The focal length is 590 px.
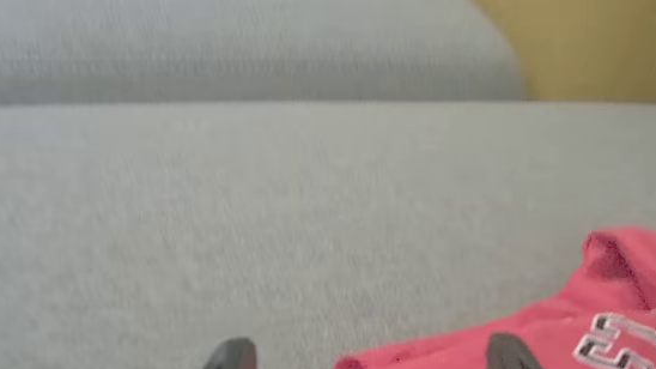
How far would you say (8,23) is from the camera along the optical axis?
479mm

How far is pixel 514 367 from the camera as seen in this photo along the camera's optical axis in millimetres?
90

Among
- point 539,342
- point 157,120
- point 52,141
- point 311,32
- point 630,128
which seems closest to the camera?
point 539,342

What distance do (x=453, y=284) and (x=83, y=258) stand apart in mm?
146

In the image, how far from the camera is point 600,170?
0.340m

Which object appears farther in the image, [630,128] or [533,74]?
[533,74]

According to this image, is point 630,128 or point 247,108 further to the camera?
point 630,128

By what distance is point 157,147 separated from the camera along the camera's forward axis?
0.308m

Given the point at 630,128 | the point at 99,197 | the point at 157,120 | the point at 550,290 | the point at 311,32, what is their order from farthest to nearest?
1. the point at 311,32
2. the point at 630,128
3. the point at 157,120
4. the point at 99,197
5. the point at 550,290

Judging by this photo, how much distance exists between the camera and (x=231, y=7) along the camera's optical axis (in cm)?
53.7

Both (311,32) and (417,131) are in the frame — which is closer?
(417,131)

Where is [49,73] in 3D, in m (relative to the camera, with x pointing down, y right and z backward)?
(-0.079, -0.204, -0.464)

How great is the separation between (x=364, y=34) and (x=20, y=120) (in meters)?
0.320

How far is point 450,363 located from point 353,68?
0.423 meters

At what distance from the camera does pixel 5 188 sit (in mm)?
264

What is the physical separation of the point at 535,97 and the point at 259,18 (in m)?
0.325

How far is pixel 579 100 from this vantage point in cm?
62.5

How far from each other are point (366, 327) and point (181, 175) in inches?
4.91

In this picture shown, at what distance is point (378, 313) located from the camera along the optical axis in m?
0.218

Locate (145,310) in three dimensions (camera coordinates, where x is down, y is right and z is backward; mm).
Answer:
(45, -65, -208)

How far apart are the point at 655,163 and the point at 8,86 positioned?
1.472 feet

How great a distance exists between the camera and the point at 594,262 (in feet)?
0.712

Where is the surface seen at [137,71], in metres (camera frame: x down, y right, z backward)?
(-0.084, -0.146, -0.483)
